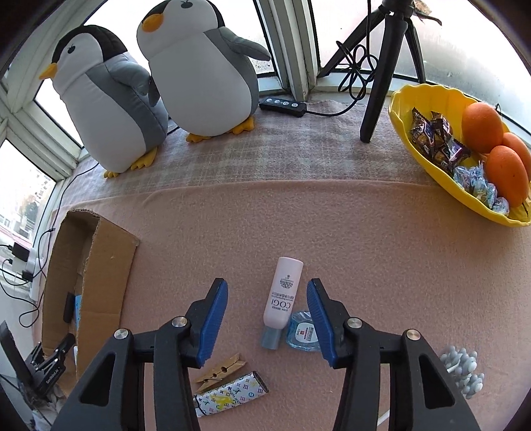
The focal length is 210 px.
Side to side, the width of the white tube is about 0.019 metres.
Between the small blue bottle at [304, 335] and the pink blanket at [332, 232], the distance is 0.088 metres.
The small blue bottle appears at a camera distance of 0.129 metres.
